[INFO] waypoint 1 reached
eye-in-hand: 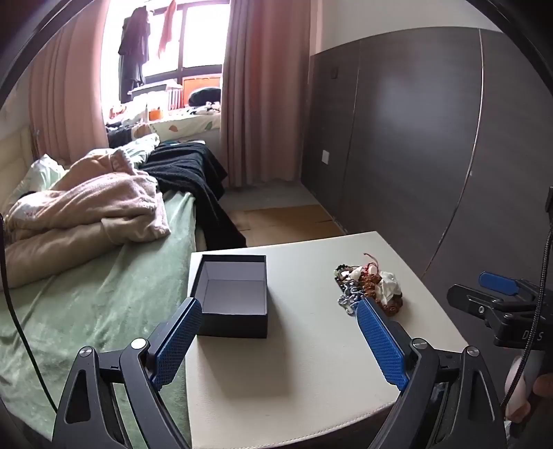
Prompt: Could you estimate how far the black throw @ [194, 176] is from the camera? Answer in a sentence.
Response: Its depth is about 69.8 centimeters.

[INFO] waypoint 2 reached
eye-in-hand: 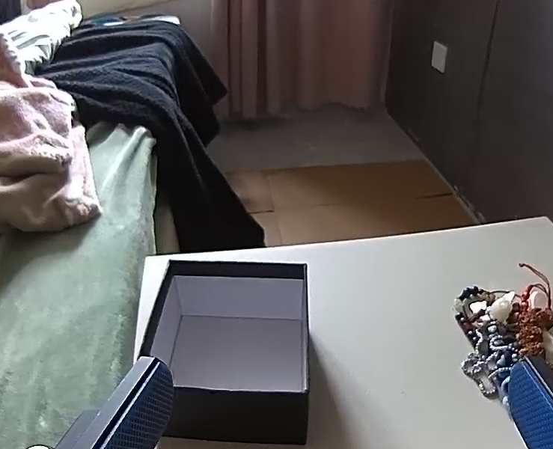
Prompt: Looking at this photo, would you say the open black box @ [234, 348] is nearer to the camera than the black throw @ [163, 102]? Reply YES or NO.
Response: YES

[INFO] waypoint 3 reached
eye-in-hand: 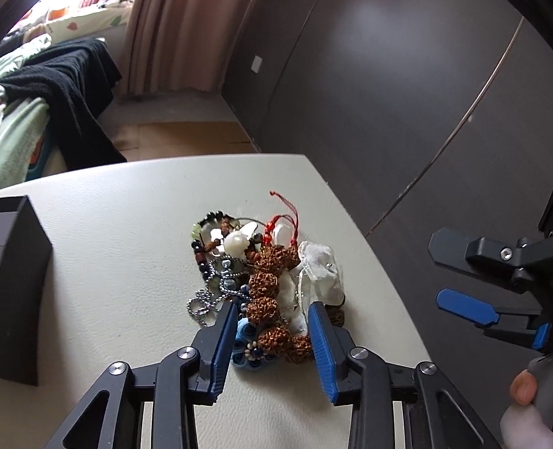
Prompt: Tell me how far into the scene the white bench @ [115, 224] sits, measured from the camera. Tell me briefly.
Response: Somewhere near 15.8 centimeters.

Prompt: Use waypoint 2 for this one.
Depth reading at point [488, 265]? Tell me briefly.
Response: About 39.0 centimeters from the camera.

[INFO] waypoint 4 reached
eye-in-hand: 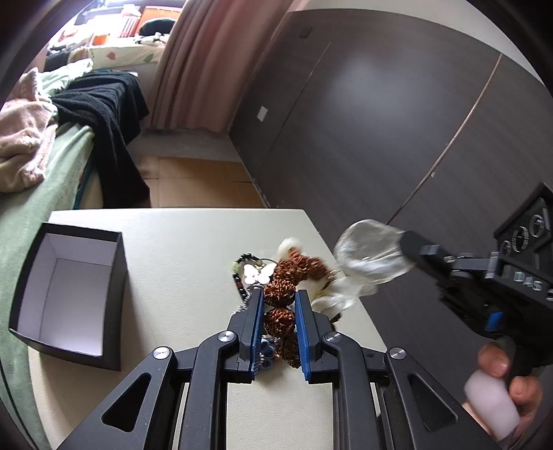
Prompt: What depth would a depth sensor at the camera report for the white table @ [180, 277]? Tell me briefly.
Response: About 20.9 centimeters from the camera.

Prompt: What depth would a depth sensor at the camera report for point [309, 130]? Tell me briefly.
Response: Around 80.9 centimeters.

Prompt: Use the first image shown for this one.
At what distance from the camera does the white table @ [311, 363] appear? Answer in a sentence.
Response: It's about 23.6 centimeters away.

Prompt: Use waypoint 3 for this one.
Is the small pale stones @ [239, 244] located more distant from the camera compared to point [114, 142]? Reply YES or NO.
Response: NO

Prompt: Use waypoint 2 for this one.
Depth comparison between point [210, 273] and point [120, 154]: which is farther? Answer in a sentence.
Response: Point [120, 154] sits farther back.

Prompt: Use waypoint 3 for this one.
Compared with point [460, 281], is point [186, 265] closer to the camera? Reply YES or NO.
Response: YES

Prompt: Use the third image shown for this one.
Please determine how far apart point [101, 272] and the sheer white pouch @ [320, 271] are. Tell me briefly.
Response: Estimated: 15.2 centimeters.

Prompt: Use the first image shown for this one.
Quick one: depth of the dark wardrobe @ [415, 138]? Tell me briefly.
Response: 60.7 centimeters.

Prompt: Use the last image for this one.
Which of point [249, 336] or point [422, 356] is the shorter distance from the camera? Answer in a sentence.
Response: The closer one is point [249, 336].

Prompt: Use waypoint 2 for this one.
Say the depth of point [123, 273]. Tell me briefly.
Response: 40.9 centimeters or so.

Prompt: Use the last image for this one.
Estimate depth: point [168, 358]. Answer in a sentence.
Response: It's roughly 6.3 centimeters from the lens.

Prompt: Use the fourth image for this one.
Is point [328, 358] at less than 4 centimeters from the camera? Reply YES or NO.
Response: NO

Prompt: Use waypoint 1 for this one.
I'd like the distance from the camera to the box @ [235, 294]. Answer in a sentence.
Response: That's 32.1 centimeters.

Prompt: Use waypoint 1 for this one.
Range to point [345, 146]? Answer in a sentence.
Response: I'd say 107.3 centimeters.

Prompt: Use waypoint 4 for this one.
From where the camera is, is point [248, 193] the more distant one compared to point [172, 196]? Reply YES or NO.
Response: YES

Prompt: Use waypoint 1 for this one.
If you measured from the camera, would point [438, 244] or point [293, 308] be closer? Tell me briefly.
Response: Point [293, 308], it seems.

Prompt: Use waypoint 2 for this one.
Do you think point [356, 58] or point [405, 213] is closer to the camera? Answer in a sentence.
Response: Point [405, 213] is nearer the lens.

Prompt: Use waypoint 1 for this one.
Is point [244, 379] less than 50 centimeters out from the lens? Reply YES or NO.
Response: YES

